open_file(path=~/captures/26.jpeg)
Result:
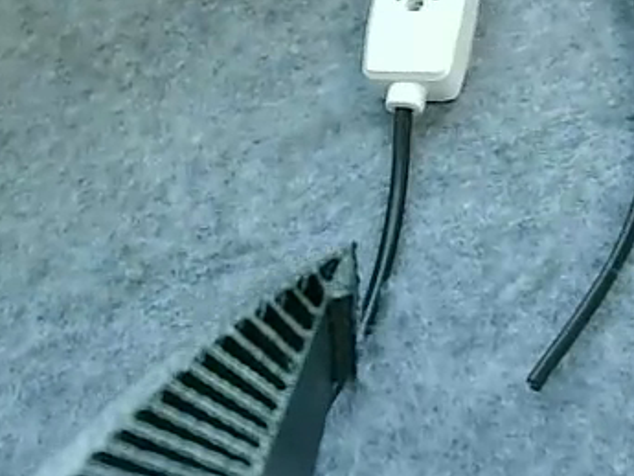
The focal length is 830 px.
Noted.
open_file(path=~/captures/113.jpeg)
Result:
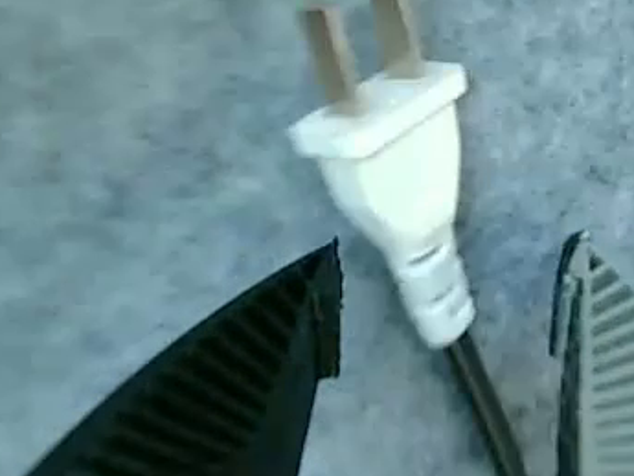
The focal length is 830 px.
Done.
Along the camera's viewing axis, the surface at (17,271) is 14 cm out.
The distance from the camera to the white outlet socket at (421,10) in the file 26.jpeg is 24 cm.
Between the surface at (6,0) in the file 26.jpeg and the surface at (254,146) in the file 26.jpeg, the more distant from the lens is the surface at (6,0) in the file 26.jpeg.
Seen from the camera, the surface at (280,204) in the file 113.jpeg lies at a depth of 12 cm.
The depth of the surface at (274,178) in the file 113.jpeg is 12 cm.
